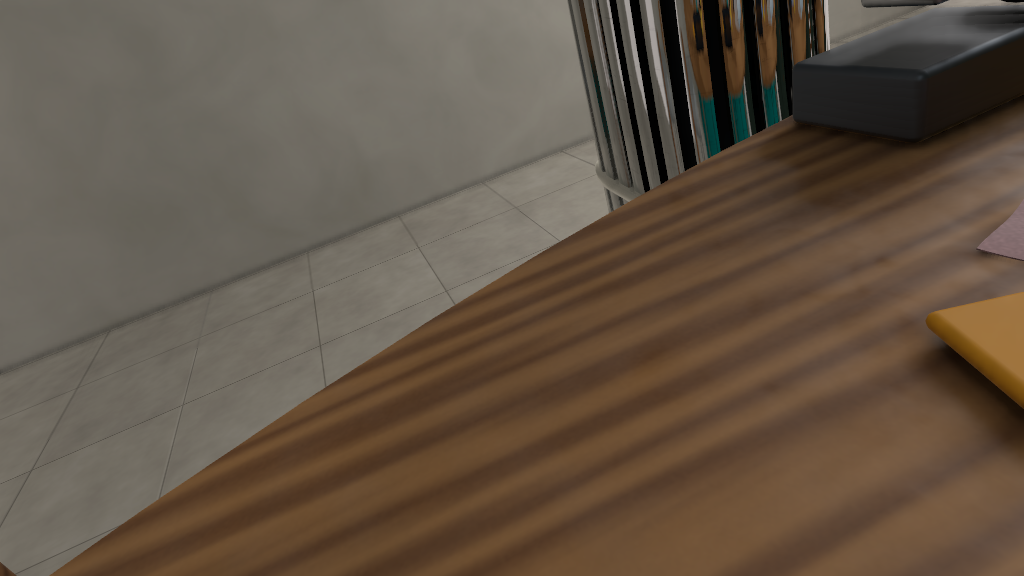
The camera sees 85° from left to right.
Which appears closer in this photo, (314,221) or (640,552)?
(640,552)

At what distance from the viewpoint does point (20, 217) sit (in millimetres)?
2177

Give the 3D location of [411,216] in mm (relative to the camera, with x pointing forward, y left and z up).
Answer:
(2654, 478, 340)

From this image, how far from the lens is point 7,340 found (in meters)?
2.33

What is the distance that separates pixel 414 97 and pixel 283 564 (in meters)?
2.54

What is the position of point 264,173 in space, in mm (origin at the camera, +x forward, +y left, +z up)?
(2426, 1076, 498)

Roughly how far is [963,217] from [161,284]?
2.81 metres

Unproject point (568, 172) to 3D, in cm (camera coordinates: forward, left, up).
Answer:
(259.1, -26.2, 53.6)

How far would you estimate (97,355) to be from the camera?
88.89 inches

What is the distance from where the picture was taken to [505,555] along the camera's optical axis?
7.17 inches

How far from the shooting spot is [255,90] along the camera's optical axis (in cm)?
229.1

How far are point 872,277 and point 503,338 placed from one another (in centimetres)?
17.3

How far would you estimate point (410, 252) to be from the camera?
229.5 centimetres

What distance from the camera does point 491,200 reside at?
8.369ft

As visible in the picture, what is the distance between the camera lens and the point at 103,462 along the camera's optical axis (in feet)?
5.27

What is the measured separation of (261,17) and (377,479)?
8.085ft

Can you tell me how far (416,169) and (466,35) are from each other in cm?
63.9

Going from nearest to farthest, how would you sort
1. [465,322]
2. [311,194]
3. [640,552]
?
[640,552]
[465,322]
[311,194]

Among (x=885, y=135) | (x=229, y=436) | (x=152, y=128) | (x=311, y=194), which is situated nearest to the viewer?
(x=885, y=135)

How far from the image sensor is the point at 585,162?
264.4 centimetres

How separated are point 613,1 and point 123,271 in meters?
2.48

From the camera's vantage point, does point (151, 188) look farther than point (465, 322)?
Yes

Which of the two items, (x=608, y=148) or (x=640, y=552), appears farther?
(x=608, y=148)
